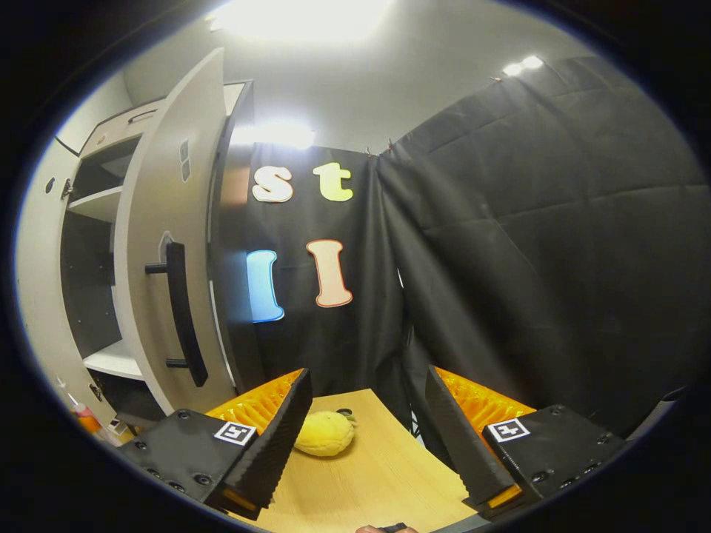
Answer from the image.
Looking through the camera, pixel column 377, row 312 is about 40 in away.
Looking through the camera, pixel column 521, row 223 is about 21 in away.
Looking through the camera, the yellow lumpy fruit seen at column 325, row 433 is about 18 in away.
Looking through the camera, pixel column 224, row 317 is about 14 in away.
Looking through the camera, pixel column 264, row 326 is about 32 in away.
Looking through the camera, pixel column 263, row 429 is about 3 in away.
